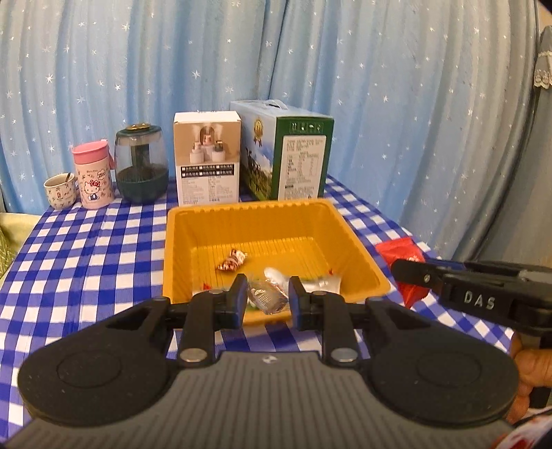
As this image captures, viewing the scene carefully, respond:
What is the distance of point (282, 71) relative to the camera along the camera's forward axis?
2.206 feet

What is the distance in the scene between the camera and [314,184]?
0.521 m

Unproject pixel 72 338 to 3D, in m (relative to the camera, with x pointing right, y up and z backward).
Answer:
(-0.059, -0.036, -0.054)

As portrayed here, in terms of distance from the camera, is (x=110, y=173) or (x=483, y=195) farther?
(x=483, y=195)

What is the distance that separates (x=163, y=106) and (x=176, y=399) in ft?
2.679

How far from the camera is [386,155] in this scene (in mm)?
849

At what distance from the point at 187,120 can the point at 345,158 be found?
1.929ft

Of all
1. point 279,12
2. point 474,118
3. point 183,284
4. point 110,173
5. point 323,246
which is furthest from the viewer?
point 474,118

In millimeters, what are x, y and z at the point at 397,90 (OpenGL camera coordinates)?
(438, 435, -721)

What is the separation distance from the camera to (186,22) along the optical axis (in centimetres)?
58.2

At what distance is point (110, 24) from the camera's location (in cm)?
49.8

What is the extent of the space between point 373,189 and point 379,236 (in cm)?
49.3

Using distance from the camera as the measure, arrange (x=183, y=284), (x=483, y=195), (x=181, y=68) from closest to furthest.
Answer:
(x=183, y=284) < (x=181, y=68) < (x=483, y=195)

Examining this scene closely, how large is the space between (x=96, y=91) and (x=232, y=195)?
1.958 ft

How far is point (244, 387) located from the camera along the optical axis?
0.160ft

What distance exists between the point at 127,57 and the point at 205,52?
0.247m

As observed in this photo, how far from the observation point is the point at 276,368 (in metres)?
0.056

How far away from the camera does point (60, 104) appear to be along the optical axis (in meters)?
0.608

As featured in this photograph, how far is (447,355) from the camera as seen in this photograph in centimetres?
5.0

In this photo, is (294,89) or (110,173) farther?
(294,89)

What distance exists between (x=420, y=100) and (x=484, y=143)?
0.367 m

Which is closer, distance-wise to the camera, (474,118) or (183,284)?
(183,284)

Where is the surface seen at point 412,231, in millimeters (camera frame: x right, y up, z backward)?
(658, -62, -1052)
